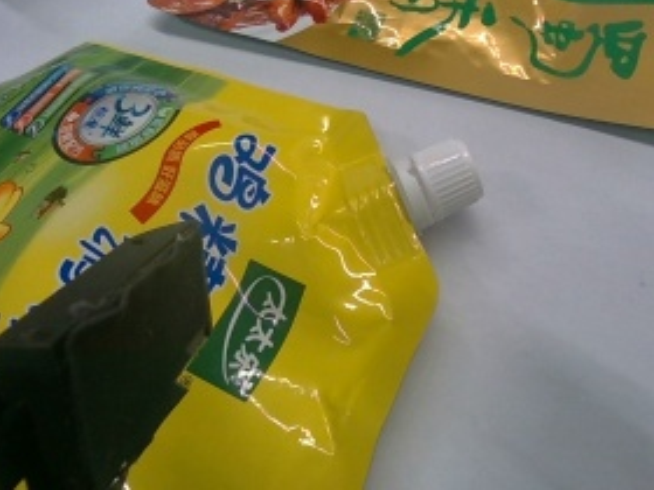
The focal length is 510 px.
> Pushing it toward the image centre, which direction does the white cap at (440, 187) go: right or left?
left
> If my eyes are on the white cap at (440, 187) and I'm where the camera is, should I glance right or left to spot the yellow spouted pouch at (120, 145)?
left
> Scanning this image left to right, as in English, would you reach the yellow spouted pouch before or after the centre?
before
